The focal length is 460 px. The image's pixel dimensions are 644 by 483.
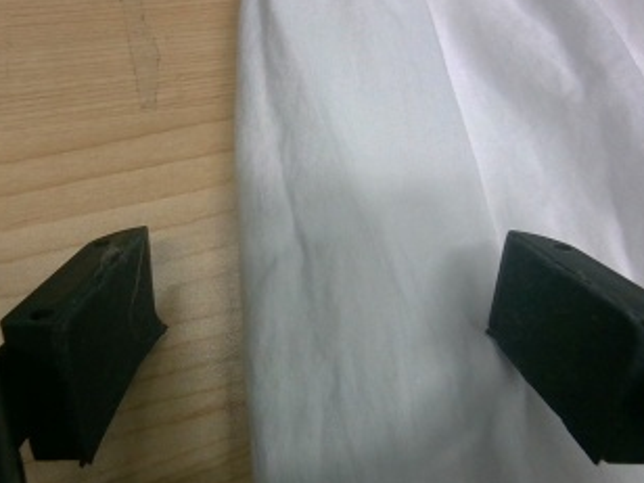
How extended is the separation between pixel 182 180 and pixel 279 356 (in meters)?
0.06

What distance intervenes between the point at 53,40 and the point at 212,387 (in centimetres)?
12.9

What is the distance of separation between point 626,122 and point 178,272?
0.14 meters

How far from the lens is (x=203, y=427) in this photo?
0.09 metres

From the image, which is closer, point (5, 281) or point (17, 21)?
point (5, 281)

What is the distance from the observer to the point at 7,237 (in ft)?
0.36

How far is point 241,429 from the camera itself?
0.309ft

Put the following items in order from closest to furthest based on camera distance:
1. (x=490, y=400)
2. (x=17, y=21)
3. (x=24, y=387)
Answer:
1. (x=24, y=387)
2. (x=490, y=400)
3. (x=17, y=21)

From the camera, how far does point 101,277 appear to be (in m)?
0.07

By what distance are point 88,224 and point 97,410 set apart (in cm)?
6.2

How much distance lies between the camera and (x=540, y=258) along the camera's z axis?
3.26 inches

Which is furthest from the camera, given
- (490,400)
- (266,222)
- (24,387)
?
(266,222)

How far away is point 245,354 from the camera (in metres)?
0.10

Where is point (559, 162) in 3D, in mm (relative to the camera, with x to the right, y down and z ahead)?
(67, -23, 136)

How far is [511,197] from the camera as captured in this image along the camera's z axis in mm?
129

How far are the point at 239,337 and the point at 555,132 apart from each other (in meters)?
0.11

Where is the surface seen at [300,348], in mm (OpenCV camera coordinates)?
(-5, 24, 103)

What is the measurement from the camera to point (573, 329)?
76 mm

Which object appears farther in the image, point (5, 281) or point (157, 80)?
point (157, 80)

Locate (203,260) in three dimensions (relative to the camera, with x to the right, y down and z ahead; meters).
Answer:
(-0.030, 0.005, 0.111)

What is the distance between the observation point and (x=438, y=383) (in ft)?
0.34

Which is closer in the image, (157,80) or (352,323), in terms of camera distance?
(352,323)

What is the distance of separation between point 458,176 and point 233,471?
94mm
